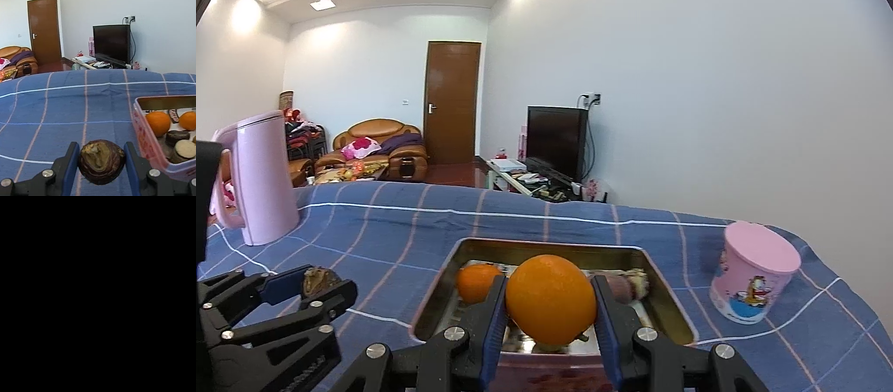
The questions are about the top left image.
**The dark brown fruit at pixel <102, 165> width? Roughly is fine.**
about 34 millimetres

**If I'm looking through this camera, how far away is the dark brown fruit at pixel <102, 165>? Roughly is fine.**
about 99 millimetres

